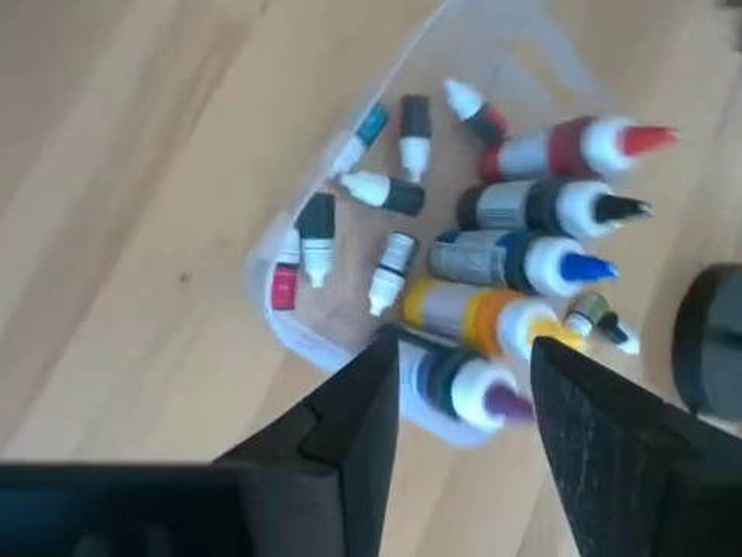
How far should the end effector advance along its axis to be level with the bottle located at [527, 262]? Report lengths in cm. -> Estimated 13 centimetres.
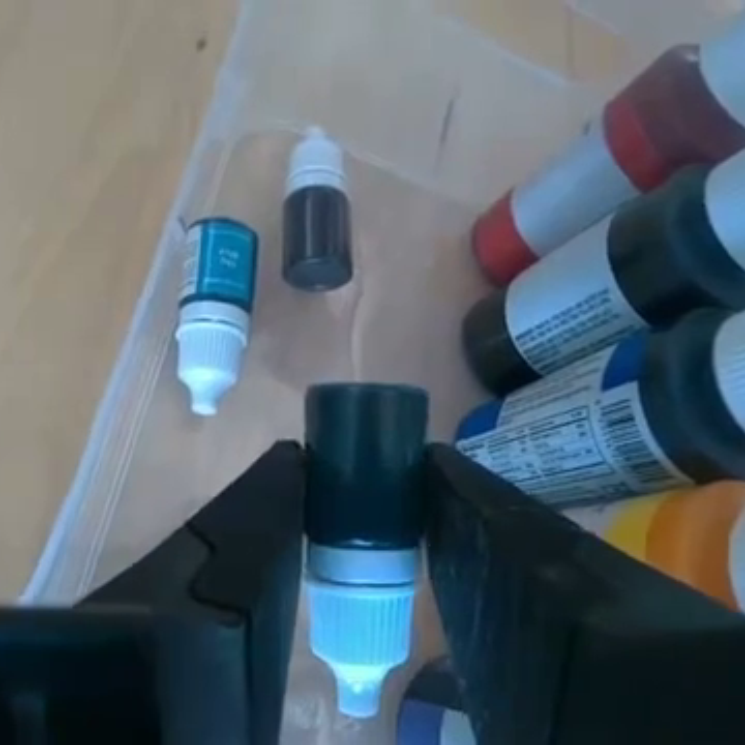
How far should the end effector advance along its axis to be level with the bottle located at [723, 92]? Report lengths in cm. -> Estimated 5 centimetres.
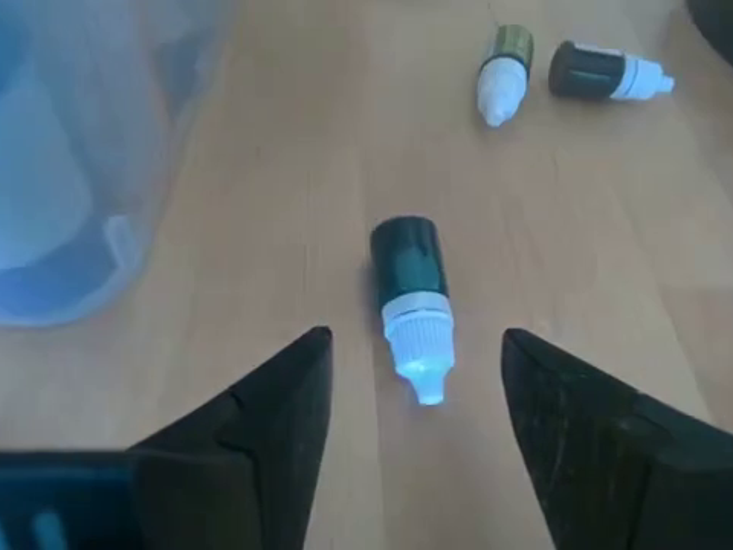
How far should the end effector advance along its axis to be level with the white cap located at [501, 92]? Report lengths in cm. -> Estimated 9 centimetres.
